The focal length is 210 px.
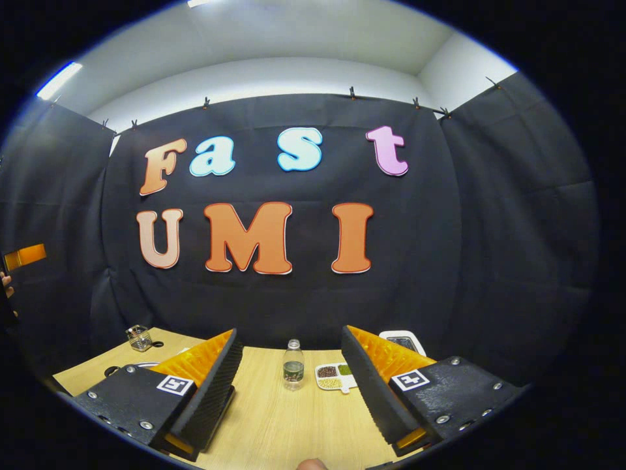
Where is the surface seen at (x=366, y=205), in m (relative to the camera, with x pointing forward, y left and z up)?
(0.858, -0.226, 0.138)

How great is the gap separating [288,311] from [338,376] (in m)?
0.400

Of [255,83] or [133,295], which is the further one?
[255,83]

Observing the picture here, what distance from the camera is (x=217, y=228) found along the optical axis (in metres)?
0.810

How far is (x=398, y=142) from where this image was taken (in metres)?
0.879

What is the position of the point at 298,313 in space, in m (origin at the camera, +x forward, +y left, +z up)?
(0.842, 0.056, -0.379)

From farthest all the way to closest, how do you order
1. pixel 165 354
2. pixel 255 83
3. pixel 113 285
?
pixel 255 83 → pixel 113 285 → pixel 165 354

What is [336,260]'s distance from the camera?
852 mm

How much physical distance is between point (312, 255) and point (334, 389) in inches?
22.72

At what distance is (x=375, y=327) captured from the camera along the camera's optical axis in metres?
0.857

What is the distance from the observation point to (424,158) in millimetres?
880

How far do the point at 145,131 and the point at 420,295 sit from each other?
6.145 feet

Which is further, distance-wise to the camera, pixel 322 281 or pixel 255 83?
pixel 255 83

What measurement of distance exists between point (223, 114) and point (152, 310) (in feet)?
4.141

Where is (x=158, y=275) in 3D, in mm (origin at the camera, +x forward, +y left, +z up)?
(803, 746, -222)

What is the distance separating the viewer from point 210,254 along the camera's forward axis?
81.0 cm

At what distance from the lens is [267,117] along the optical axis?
34.19 inches

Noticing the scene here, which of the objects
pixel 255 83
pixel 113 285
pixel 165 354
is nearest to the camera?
pixel 165 354

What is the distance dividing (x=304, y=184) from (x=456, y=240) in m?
0.793

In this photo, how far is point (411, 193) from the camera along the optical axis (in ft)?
2.861

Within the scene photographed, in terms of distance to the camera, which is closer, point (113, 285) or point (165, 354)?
point (165, 354)

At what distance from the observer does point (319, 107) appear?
2.896 ft

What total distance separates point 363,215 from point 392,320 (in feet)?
1.845
